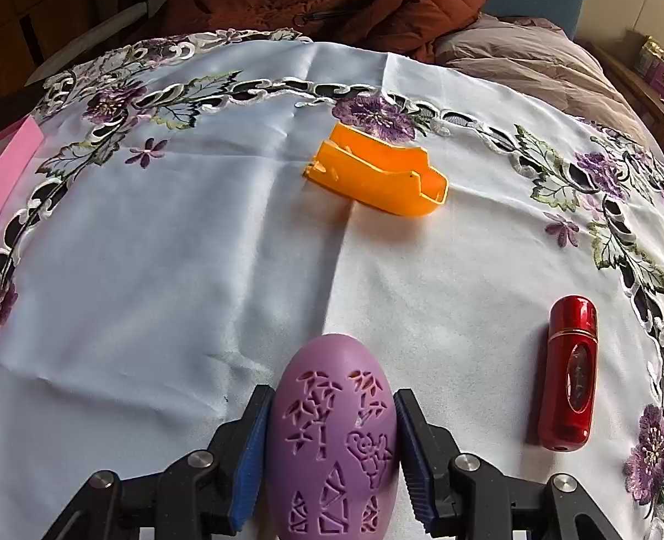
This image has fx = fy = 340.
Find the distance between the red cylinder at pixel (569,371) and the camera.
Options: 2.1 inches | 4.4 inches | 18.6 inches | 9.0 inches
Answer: 4.4 inches
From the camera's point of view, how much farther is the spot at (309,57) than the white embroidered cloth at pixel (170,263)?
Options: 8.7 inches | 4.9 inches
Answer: 4.9 inches
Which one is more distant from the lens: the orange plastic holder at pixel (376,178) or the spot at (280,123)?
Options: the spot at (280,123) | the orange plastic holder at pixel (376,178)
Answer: the spot at (280,123)
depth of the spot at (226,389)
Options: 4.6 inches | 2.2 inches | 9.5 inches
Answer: 4.6 inches
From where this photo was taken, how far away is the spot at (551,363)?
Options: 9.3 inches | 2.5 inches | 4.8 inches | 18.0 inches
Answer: 4.8 inches
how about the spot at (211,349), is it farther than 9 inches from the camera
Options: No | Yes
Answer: No
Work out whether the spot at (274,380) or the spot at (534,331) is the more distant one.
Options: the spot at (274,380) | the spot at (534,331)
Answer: the spot at (534,331)
